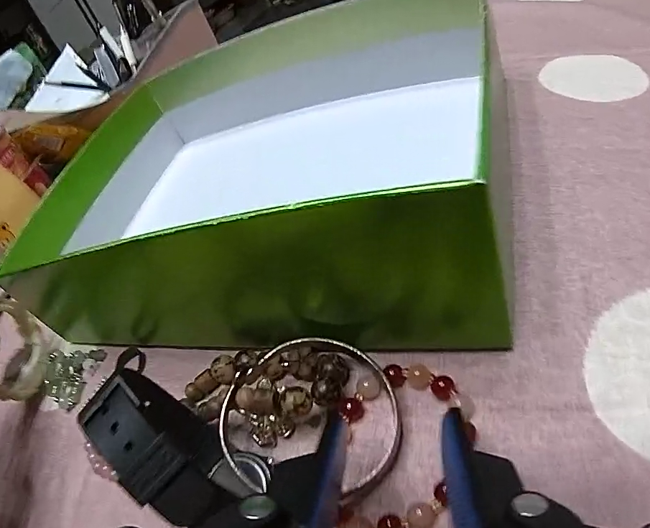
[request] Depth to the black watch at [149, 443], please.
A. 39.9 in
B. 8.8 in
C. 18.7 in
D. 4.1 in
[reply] D.
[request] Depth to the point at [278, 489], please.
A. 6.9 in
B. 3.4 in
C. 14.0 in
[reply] B.
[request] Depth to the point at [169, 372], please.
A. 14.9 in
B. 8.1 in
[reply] B.
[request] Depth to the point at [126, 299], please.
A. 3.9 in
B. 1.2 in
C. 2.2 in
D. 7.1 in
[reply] D.
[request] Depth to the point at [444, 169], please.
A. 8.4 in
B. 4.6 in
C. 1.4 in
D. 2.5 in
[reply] A.
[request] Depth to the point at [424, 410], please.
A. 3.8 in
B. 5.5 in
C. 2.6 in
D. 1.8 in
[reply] B.
